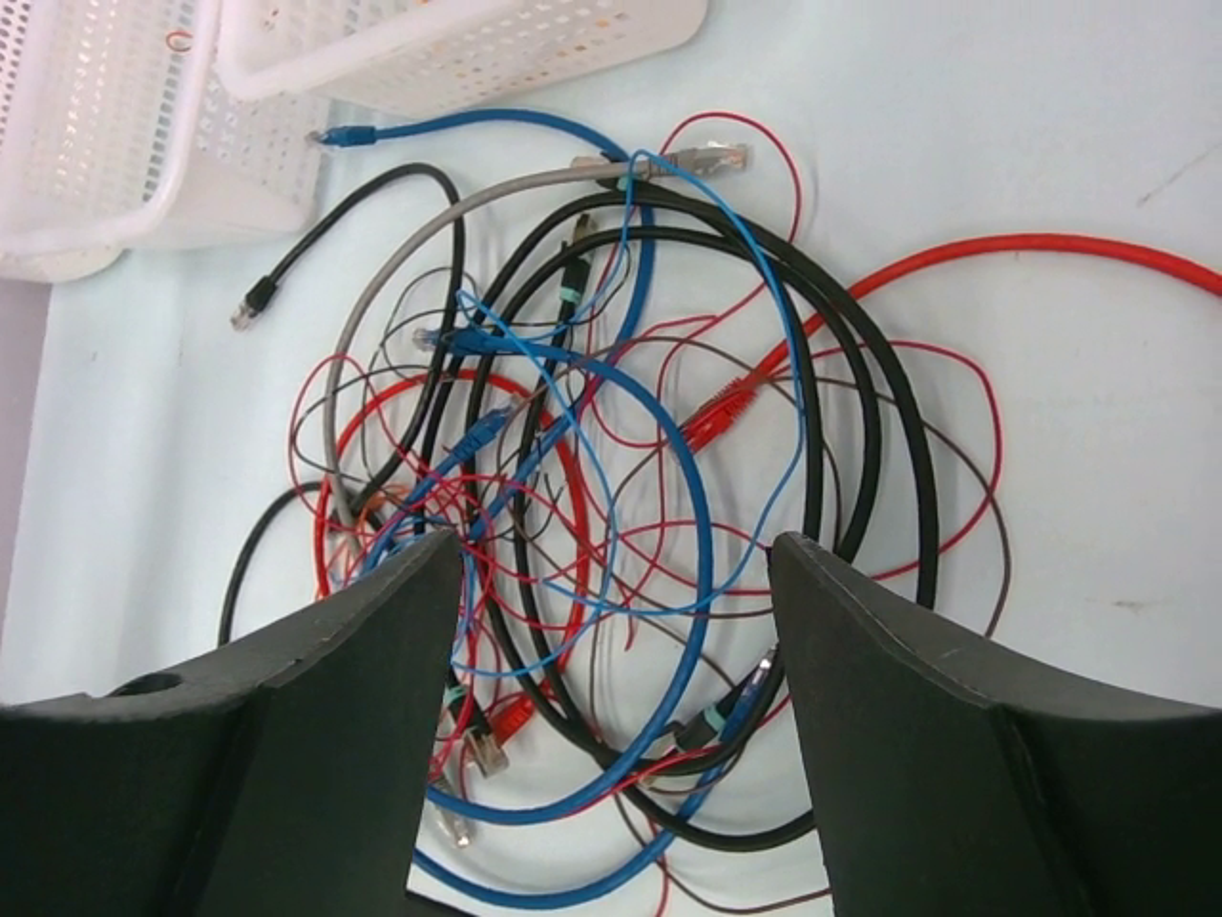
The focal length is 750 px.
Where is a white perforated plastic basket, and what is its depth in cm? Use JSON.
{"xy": [417, 58], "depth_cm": 32.7}
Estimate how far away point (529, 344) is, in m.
0.35
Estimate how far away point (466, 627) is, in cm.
36.1
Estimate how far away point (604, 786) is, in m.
0.29
